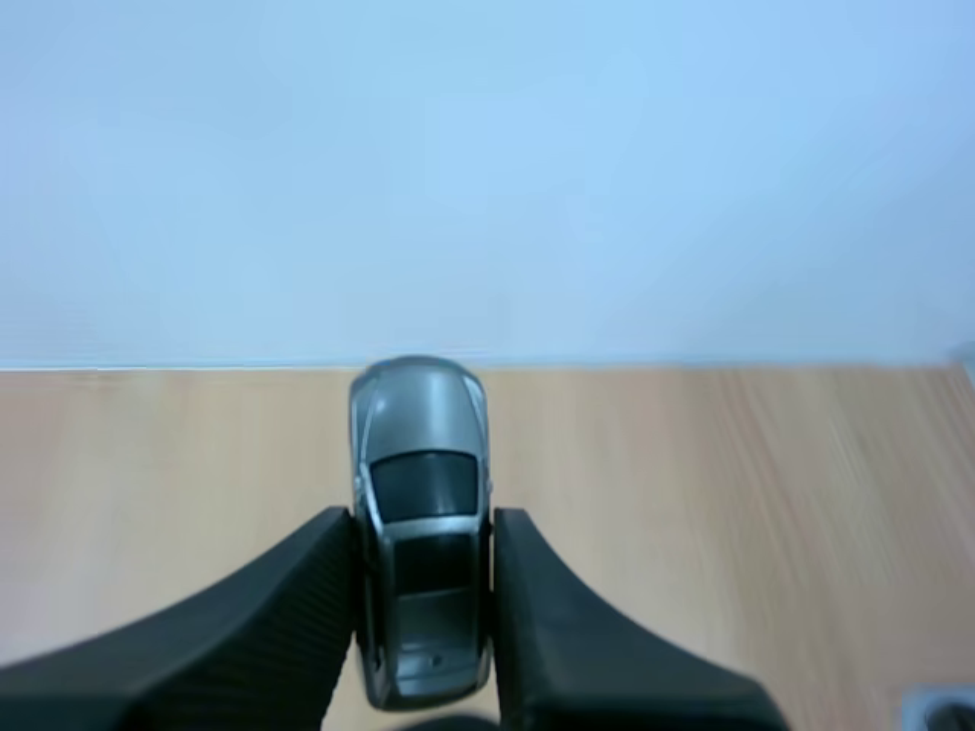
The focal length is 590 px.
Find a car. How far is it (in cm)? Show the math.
Pixel: (418, 407)
Opposite edges: (359, 535), (490, 530)
Size in pixels = sqrt((490 - 359)^2 + (535 - 530)^2) = 131 px
True size ≈ 2.4 cm
Depth = focal length * true size / size in pixels = 590 * 2.4 / 131 = 10.8 cm
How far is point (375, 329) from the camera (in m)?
0.316
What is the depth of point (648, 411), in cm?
36.8
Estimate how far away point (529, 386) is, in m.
0.369
